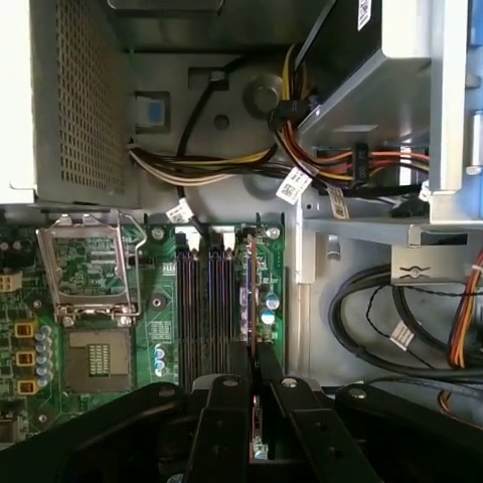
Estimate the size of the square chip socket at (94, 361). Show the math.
Physical size ~ 4.0 cm
Endpoints: (66, 361), (130, 361)
Size in pixels = 130 - 66 = 64 px
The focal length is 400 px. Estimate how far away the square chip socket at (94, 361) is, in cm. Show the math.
Depth = focal length * physical size / size in pixels = 400 * 4.0 / 64 = 25.0 cm
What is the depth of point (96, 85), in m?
0.163
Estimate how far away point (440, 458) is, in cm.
8.7
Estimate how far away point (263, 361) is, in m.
0.144
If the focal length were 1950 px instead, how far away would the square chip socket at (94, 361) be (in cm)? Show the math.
Depth = focal length * physical size / size in pixels = 1950 * 4.0 / 64 = 121.9 cm
